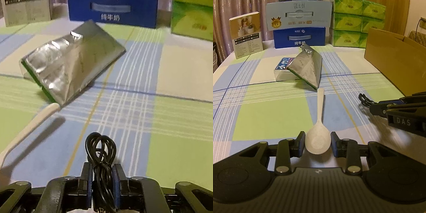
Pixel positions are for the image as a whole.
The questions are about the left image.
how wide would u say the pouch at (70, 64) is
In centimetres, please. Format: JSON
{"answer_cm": 8.1}
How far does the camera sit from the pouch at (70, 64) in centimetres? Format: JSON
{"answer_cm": 28.5}
